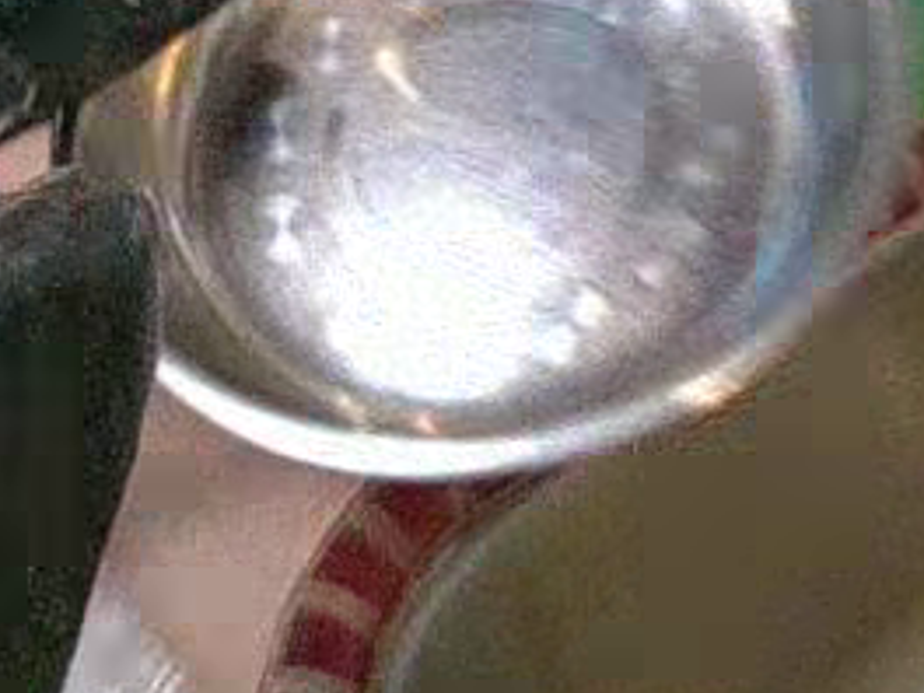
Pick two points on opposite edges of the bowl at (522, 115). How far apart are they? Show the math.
Real span ≈ 14.7 cm
Opposite edges: (142, 149), (906, 81)
Apparent span = sqrt((906 - 142)^2 + (149 - 81)^2) = 767 px
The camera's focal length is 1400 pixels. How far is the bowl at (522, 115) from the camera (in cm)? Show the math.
Distance = focal length * real span / apparent span = 1400 * 14.7 / 767 = 26.8 cm
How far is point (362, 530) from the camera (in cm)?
27.3
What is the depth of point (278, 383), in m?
0.253
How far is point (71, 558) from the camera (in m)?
0.081
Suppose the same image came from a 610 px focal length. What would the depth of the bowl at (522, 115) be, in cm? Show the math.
Distance = focal length * real span / apparent span = 610 * 14.7 / 767 = 11.7 cm
